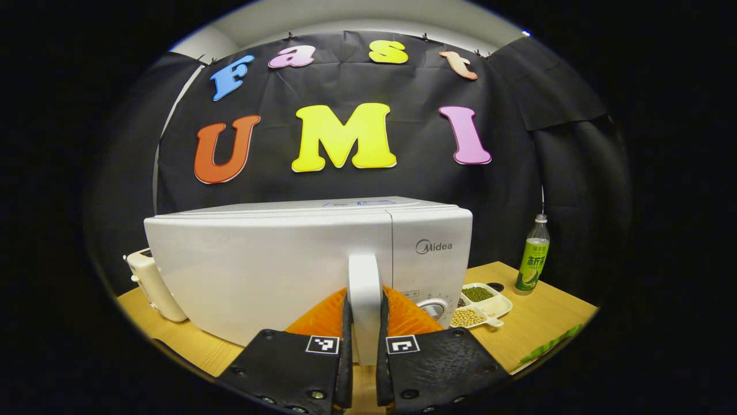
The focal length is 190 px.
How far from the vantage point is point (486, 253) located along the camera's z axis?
580mm

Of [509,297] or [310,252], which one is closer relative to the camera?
[310,252]

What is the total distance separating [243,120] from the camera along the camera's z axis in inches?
19.96

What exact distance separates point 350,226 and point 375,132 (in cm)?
53.1

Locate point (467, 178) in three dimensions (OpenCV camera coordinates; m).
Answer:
(0.351, -0.127, 0.569)

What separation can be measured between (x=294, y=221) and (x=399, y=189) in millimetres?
468

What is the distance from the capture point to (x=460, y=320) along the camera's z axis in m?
0.247

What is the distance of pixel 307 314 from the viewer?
91 mm

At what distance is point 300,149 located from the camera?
543 millimetres

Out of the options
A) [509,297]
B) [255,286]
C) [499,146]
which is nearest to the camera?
[255,286]

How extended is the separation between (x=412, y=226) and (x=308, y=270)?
0.277 ft

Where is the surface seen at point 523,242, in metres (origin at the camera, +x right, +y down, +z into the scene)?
(0.690, 0.161, 0.585)

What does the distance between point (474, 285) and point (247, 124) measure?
3.037ft

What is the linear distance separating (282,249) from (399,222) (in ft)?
0.288

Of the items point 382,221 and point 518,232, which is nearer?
point 382,221

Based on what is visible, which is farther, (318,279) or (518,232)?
(518,232)

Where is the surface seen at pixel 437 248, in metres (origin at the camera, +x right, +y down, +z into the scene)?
(0.055, 0.033, 0.132)

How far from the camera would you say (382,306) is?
0.104 meters

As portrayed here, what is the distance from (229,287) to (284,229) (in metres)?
0.095

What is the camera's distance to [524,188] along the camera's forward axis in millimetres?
576

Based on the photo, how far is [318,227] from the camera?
12.4cm

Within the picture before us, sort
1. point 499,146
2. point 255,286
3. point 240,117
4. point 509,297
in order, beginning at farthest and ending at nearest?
point 499,146, point 240,117, point 509,297, point 255,286

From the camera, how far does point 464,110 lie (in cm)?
56.3
